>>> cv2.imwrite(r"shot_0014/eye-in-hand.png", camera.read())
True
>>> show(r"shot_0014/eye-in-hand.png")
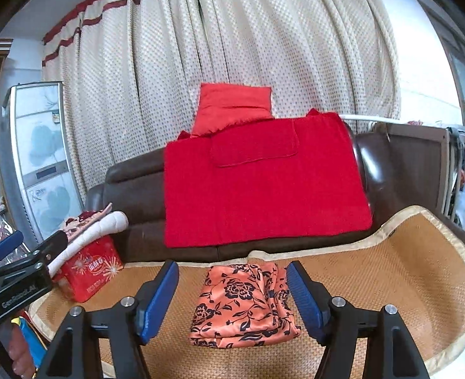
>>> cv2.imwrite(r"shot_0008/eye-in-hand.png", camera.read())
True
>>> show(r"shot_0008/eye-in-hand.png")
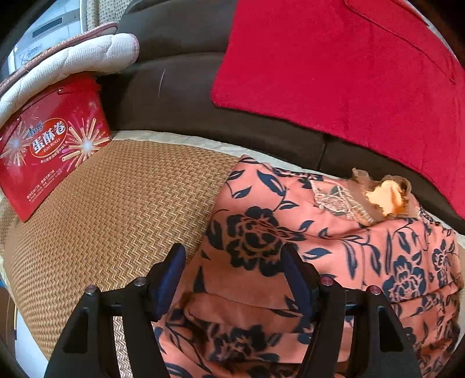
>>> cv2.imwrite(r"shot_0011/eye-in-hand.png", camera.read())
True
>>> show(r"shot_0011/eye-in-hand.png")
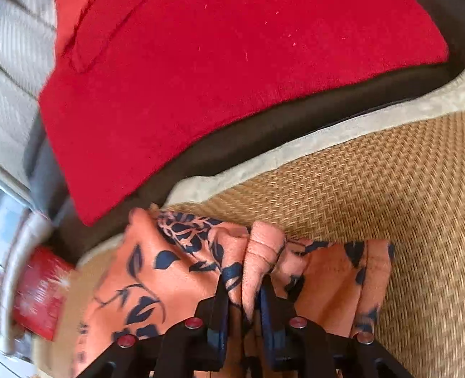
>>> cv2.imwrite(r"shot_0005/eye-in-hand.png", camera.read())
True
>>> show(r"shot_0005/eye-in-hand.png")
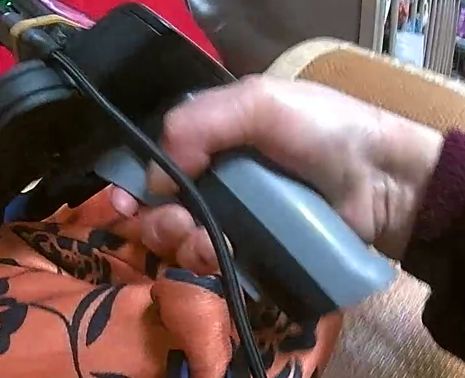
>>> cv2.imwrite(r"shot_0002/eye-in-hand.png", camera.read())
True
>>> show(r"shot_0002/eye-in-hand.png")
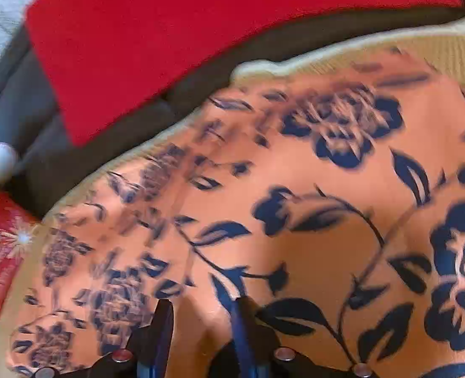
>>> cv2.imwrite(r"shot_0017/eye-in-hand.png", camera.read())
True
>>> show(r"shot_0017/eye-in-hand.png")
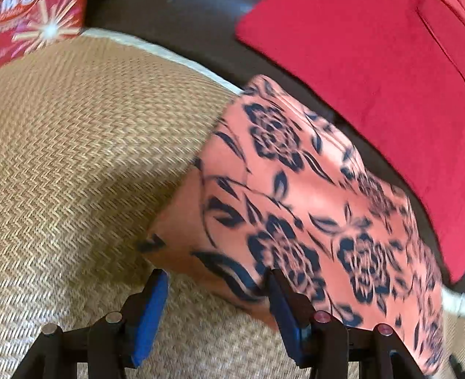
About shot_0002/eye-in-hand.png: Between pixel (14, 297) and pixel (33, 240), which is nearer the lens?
pixel (14, 297)
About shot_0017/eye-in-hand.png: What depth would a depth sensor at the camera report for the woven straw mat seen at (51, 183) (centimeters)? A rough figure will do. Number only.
12
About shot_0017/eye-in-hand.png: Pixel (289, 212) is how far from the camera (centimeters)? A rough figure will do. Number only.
17
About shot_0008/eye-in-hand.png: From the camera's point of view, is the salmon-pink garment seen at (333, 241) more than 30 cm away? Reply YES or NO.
NO
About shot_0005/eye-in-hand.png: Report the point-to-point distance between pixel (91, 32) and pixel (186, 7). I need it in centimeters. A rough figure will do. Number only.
75
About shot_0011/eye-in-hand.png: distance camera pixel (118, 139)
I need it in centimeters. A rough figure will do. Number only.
38
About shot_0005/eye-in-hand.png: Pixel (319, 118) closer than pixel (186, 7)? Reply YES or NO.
YES
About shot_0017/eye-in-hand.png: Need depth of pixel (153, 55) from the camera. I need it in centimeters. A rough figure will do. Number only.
26
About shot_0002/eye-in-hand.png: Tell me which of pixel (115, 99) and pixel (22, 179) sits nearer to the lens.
pixel (115, 99)
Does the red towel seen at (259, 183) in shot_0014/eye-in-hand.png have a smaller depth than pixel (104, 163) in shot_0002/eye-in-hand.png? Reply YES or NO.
NO
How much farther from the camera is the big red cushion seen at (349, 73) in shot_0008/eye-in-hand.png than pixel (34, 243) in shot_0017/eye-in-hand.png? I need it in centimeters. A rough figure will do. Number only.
14
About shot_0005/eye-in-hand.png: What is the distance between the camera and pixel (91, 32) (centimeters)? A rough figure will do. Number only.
14
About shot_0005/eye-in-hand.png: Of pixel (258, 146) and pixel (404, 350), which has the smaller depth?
pixel (258, 146)
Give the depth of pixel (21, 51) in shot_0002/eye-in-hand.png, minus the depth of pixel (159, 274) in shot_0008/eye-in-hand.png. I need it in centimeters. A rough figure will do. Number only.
39
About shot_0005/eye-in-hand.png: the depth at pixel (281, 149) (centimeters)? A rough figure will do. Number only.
14
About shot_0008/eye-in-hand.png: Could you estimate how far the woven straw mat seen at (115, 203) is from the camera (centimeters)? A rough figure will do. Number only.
23
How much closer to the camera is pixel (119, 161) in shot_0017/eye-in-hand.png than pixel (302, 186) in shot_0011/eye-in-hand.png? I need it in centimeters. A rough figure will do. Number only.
8
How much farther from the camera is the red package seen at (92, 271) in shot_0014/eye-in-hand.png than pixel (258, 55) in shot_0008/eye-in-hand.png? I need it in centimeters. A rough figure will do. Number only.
32
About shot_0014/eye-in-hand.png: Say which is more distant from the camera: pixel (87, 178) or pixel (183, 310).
pixel (87, 178)
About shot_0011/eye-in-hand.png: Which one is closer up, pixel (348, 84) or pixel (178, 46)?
pixel (348, 84)
